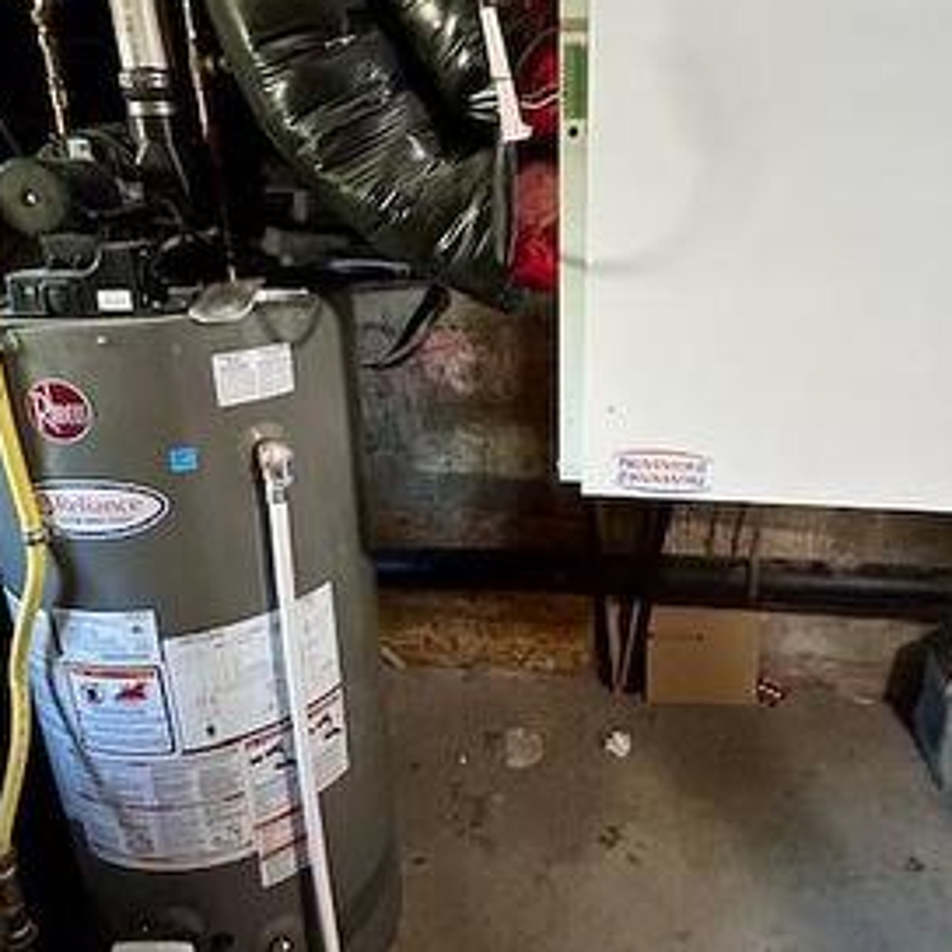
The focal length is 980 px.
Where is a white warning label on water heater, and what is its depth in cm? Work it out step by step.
Location: (187, 736)
Endpoints: (36, 708), (348, 761)
Size in pixels = sqrt((348 - 36)^2 + (761 - 708)^2) = 316 px
True size: about 51.0 cm
Distance = focal length * true size / size in pixels = 980 * 51.0 / 316 = 158.2 cm
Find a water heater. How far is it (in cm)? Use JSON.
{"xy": [208, 656], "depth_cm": 153.6}
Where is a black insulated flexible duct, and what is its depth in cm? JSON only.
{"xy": [313, 12], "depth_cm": 149.4}
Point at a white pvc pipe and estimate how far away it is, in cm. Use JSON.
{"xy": [299, 701], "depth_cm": 160.5}
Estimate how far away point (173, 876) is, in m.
1.66
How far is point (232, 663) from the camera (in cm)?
155.9
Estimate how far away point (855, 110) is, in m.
1.36
